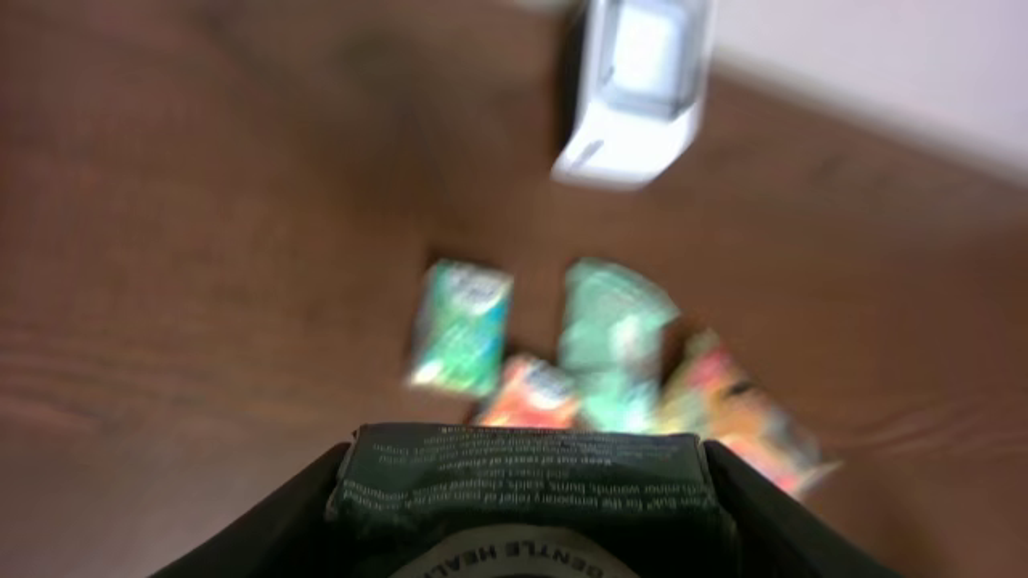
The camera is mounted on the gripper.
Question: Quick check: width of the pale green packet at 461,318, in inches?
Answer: 2.0 in

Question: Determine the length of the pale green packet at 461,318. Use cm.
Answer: 7.8 cm

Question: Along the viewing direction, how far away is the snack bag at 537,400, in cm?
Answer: 32.7 cm

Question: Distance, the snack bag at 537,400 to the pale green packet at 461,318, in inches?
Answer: 2.8 in

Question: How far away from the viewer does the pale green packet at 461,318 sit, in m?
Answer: 0.316 m

